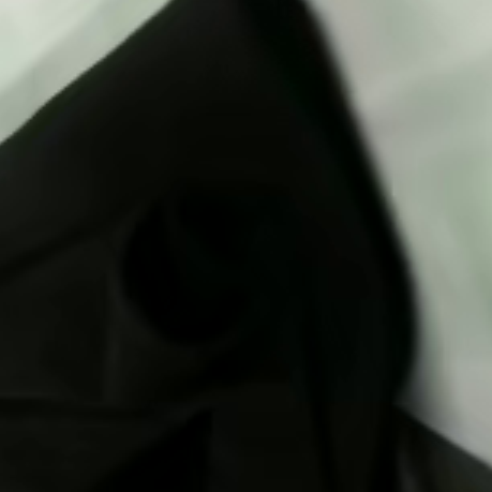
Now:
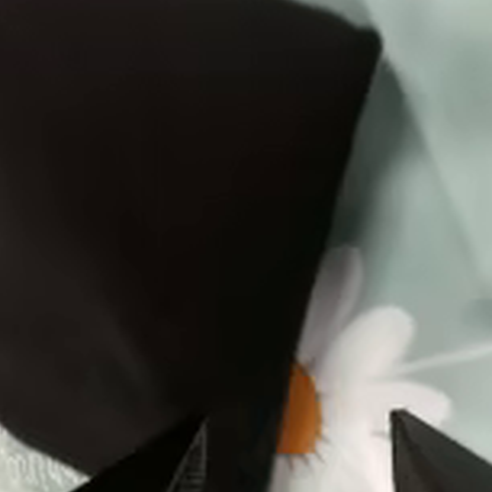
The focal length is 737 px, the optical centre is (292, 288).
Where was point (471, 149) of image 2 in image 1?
out of view
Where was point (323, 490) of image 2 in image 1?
out of view
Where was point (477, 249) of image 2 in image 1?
out of view
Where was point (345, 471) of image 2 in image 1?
out of view
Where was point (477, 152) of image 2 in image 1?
out of view
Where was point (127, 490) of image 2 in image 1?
on the gripper
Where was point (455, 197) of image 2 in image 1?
out of view
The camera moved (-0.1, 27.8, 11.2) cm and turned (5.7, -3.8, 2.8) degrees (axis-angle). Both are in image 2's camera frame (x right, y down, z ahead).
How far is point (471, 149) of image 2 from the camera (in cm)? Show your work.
Match in image 1: out of view, so can't triangulate
Depth ≈ 15.8 cm
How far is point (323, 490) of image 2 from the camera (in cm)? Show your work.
Match in image 1: out of view, so can't triangulate
Depth ≈ 22.4 cm
